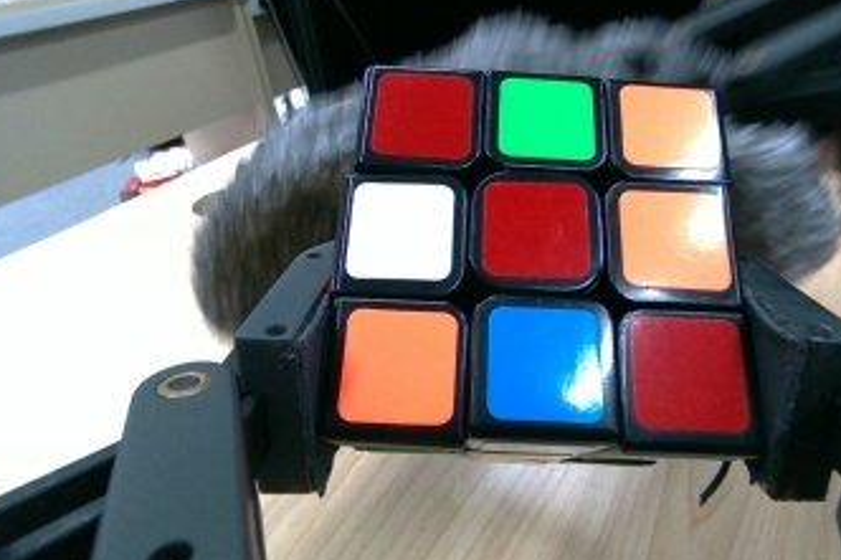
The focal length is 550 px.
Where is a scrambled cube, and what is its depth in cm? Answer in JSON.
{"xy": [540, 254], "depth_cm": 8.8}
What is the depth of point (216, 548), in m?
0.047
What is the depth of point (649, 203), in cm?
9.0
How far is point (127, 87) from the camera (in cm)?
143.6
